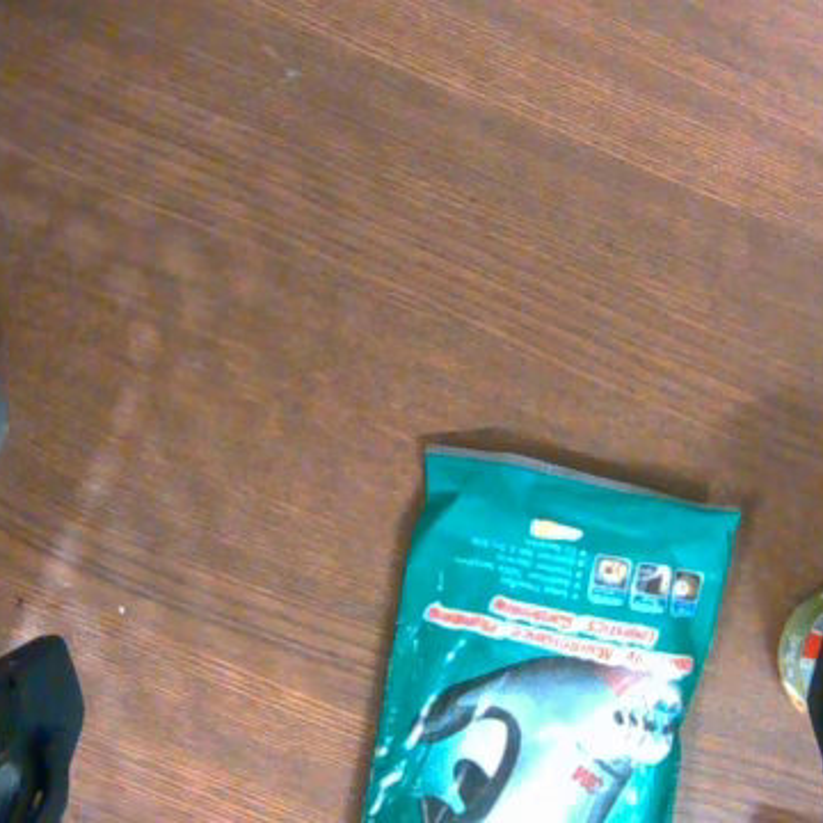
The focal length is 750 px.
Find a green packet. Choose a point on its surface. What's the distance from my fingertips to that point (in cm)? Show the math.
Where the fingertips would meet: pixel (443, 675), depth ≈ 9.5 cm
Green packet: pixel (568, 563), depth ≈ 31.2 cm
Forward = object depth - fingertip depth = 31.2 - 9.5 = 21.7 cm
Right of the fingertips ≈ 5.0 cm
Down from the fingertips ≈ 3.0 cm
Straight-line distance = sqrt(forward^2 + right^2 + down^2) = sqrt(21.7^2 + 5.0^2 + 3.0^2) = 22.5 cm
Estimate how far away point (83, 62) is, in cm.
34.6
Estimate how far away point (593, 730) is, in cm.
30.9
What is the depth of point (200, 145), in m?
0.346
